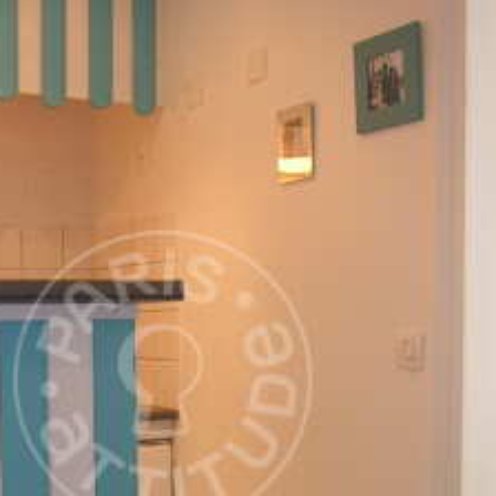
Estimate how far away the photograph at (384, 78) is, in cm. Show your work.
Edge pixels: (386, 30), (391, 129)
Real size ~ 21.5 cm
Size in the image = sqrt((391 - 386)**2 + (129 - 30)**2) = 99 px
Focal length ~ 920 px
Distance from the camera = focal length * real size / size in the image = 920 * 21.5 / 99 = 199.8 cm
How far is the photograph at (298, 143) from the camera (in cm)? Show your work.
Edge pixels: (296, 105), (296, 182)
Real size ~ 19.2 cm
Size in the image = 182 - 105 = 77 px
Distance from the camera = focal length * real size / size in the image = 920 * 19.2 / 77 = 229.4 cm
